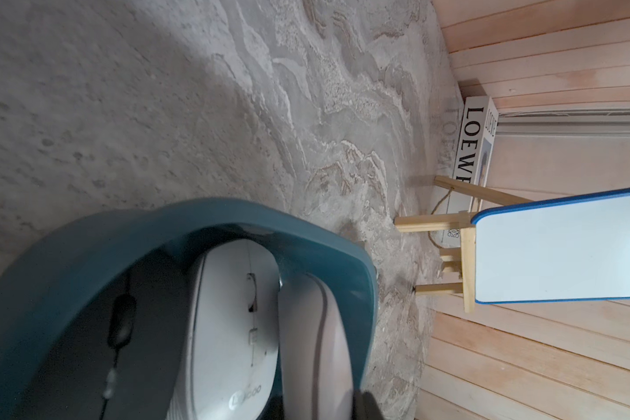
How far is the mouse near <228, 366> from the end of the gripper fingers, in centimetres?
5.4 cm
